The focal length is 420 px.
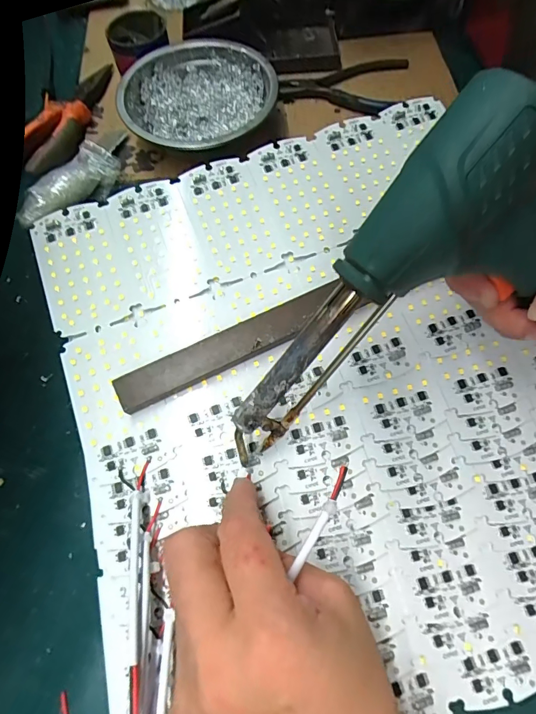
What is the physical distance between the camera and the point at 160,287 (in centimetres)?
25.9

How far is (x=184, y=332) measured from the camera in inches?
9.92

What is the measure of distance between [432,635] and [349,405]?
0.121 m

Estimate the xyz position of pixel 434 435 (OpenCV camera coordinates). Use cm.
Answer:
(9.3, 4.4, 23.3)

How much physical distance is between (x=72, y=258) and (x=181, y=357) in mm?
102

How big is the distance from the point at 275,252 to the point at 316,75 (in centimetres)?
23.4

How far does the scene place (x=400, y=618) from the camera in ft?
0.694

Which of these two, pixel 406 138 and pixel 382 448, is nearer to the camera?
pixel 382 448

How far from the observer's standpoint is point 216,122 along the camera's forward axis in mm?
354

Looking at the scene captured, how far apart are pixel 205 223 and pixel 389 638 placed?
26.0 centimetres

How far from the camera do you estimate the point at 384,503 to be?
0.226 metres

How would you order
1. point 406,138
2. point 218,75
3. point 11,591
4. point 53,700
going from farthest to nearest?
point 218,75
point 406,138
point 11,591
point 53,700

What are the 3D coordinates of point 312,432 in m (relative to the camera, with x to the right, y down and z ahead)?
(0.025, 0.042, 0.233)

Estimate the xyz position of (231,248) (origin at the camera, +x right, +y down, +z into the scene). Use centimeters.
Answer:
(-2.3, -7.0, 26.8)

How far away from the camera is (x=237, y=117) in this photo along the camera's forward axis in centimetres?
35.3

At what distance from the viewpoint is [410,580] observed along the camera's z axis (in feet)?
0.712

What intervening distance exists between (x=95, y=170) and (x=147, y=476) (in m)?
0.245

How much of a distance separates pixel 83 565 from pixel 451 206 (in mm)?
252

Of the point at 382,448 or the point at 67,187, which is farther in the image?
the point at 67,187

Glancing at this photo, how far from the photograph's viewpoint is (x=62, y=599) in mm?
224

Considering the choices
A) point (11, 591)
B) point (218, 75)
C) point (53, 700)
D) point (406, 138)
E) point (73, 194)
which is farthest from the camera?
point (218, 75)

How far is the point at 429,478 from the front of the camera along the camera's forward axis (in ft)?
0.751

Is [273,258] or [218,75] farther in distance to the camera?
[218,75]
